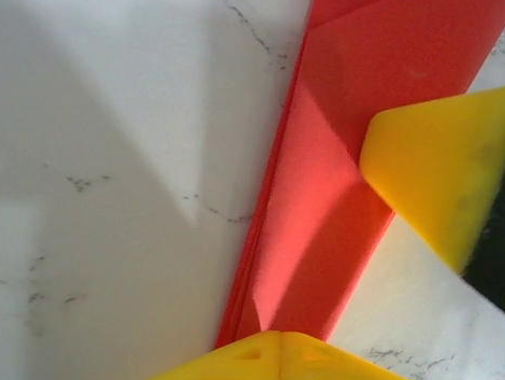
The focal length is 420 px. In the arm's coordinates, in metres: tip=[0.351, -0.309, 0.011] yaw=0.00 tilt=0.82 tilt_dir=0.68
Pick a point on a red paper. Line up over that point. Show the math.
Red paper: pixel (398, 37)
Going straight down, the gripper lands at: (276, 353)
Offset right in the picture ≈ 0.035 m
Offset up in the picture ≈ 0.079 m
Picture right, in the arm's axes = (cos(yaw), sin(yaw)) = (cos(0.00), sin(0.00)) = (1.000, 0.000)
Picture up, in the arm's axes = (-sin(yaw), cos(yaw)) = (0.000, 1.000)
Move = offset right × picture right + offset up × picture up = 0.035 × (1.000, 0.000) + 0.079 × (0.000, 1.000) = (0.035, 0.079) m
New position = tip + move = (0.351, -0.309) + (0.035, 0.079) = (0.386, -0.230) m
Distance to move = √(0.035² + 0.079²) = 0.086 m
Lined up already (within 0.02 m)? 0.086 ≥ 0.02, so no
